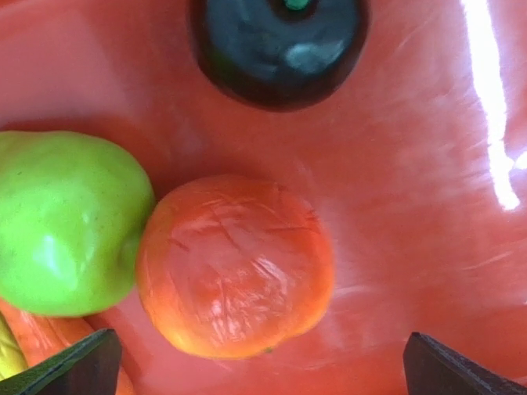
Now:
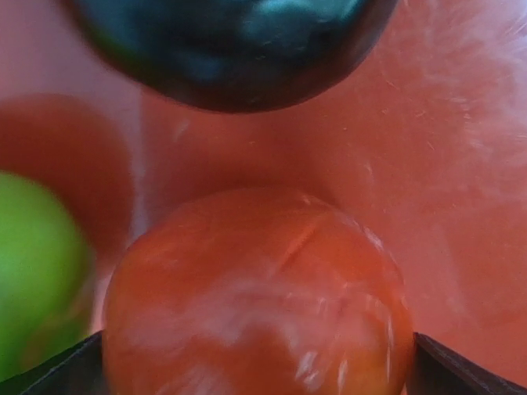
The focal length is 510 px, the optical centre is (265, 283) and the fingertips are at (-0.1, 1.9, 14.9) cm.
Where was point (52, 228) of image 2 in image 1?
[138, 177]
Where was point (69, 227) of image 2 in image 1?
[146, 180]
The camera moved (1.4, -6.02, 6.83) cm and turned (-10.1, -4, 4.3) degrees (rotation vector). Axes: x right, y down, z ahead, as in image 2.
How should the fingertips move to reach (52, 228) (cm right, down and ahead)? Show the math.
Same point in image 1: (138, 177)
Lens distortion: small
Corrected for the turn = (138, 177) rotated by (10.1, 4, -4.3) degrees = (158, 90)
Disparity in y = 90 - 228 = -138 px
Pixels from centre = 90 - 283 = -193 px
Depth = (focal length * move down - pixels from centre * move ahead) / disparity = (510 * (-6.02) - (-193) * 6.83) / (-138) = (-3070.2 - (-1318.19)) / (-138) = -1752.01 / (-138) = 12.7 cm
Right of the camera = (x - centre x) * depth / focal length = (52 - 265) * 12.7 / 510 = -5.3 cm
Down from the camera = (y - centre y) * depth / focal length = (228 - 283) * 12.7 / 510 = -1.4 cm
Offset = (right, down, depth) - fingertips = (-5.3, -1.4, 12.7) - (-0.1, 1.9, 14.9) = (-5.2, -3.3, -2.2) cm
If I closed now, would that point be between the fingertips? no
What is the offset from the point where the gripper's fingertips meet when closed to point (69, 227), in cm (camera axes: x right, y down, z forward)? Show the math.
Same point in image 1: (146, 180)
Lens distortion: small
Corrected for the turn = (146, 180) rotated by (10.1, 4, -4.3) degrees = (167, 93)
Disparity in y = 93 - 227 = -134 px
Pixels from centre = 93 - 283 = -190 px
Depth = (focal length * move down - pixels from centre * move ahead) / disparity = (510 * (-6.02) - (-190) * 6.83) / (-134) = (-3070.2 - (-1297.7)) / (-134) = -1772.5 / (-134) = 13.2 cm
Right of the camera = (x - centre x) * depth / focal length = (69 - 265) * 13.2 / 510 = -5.1 cm
Down from the camera = (y - centre y) * depth / focal length = (227 - 283) * 13.2 / 510 = -1.4 cm
Offset = (right, down, depth) - fingertips = (-5.1, -1.4, 13.2) - (-0.1, 1.9, 14.9) = (-5.0, -3.3, -1.7) cm
If I closed now, would that point be between the fingertips? no
